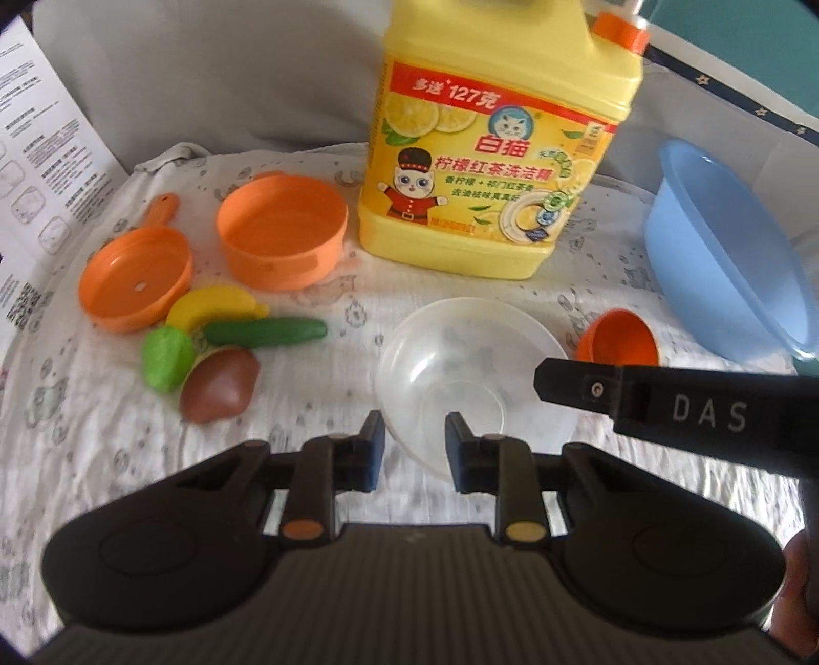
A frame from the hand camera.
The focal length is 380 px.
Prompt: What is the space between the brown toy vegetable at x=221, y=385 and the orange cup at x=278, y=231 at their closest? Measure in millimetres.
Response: 48

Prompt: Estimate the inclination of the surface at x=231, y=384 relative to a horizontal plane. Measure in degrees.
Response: 48

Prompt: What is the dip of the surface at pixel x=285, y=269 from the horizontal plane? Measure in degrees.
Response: 89

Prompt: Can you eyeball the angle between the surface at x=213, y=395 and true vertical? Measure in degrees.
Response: 44

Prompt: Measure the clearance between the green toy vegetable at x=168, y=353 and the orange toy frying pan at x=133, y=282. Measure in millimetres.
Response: 22

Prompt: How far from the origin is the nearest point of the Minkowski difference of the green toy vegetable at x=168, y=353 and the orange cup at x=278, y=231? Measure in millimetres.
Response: 54

